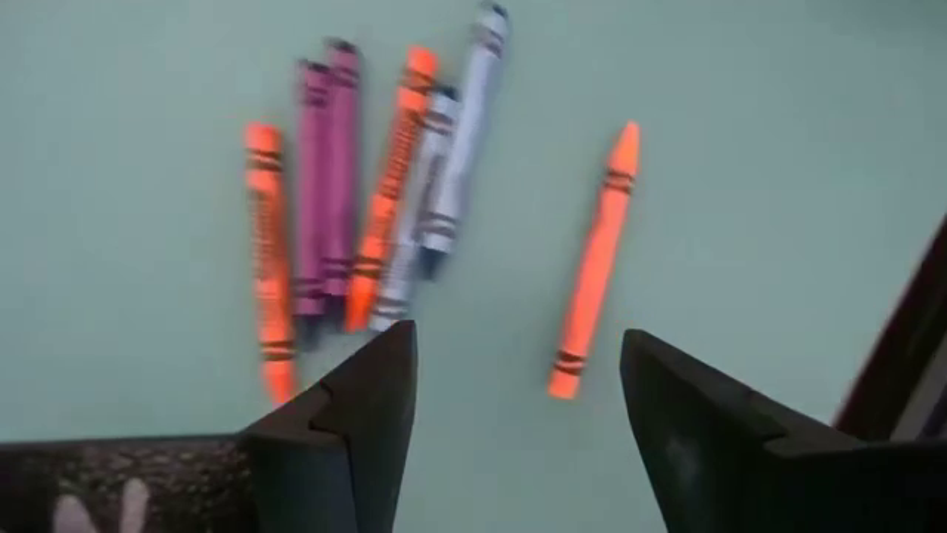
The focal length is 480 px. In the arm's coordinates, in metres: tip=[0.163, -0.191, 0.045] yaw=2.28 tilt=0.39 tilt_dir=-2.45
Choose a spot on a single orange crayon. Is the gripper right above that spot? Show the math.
Single orange crayon: at (594, 267)
Spot straight below the gripper: (516, 333)
Gap right in the picture: about 0.021 m
Gap up in the picture: about 0.019 m
Picture right, in the arm's axes = (cos(yaw), sin(yaw)) = (cos(2.28), sin(2.28)) = (-0.651, 0.759)
Picture up, in the arm's axes = (-sin(yaw), cos(yaw)) = (-0.759, -0.651)
Move = gap right * picture right + gap up * picture up = 0.021 * (-0.651, 0.759) + 0.019 * (-0.759, -0.651) = (-0.028, 0.004) m
Target = tip + move = (0.163, -0.191) + (-0.028, 0.004) = (0.135, -0.187) m
Length of the move = sqrt((-0.028)^2 + 0.004^2) = 0.028 m
Lined up (within 0.02 m)? 0.028 >= 0.02, so no
